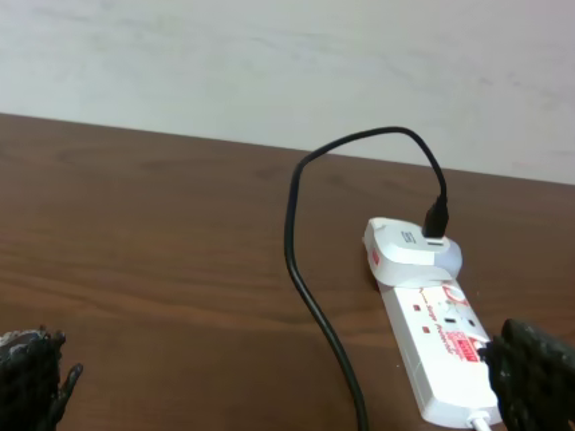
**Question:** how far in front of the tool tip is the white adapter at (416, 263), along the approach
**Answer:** 219 millimetres

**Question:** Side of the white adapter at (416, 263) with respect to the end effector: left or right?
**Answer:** right

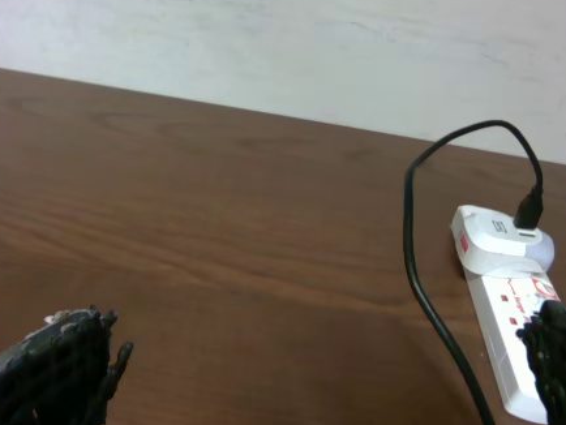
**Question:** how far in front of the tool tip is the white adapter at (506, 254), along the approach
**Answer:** 206 millimetres

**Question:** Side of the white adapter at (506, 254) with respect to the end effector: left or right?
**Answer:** right

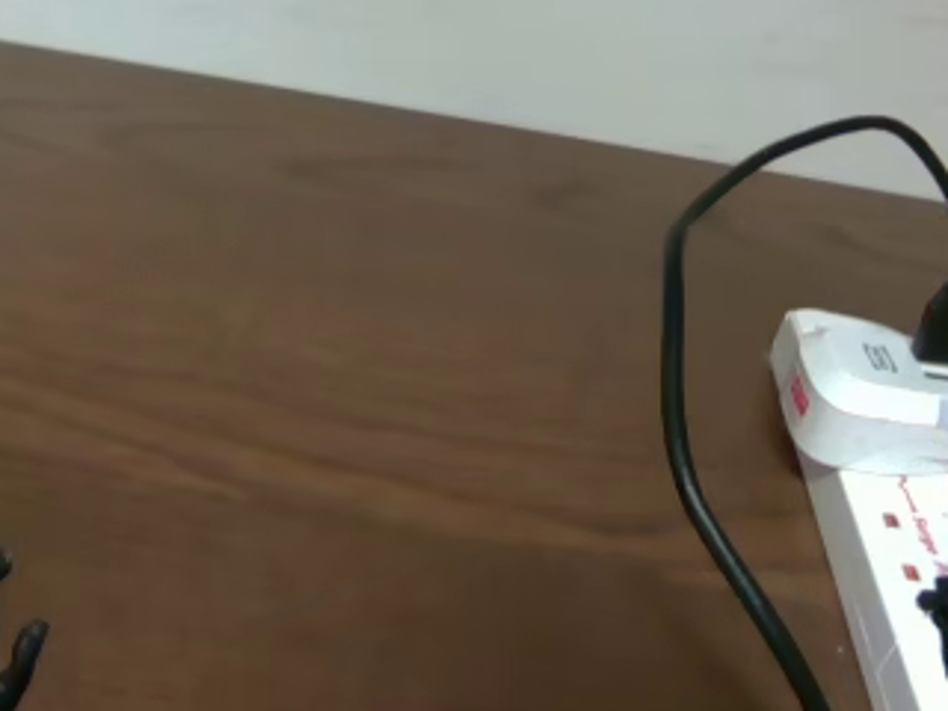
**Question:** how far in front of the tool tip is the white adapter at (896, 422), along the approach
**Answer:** 206 millimetres

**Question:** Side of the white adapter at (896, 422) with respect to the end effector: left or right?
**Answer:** right

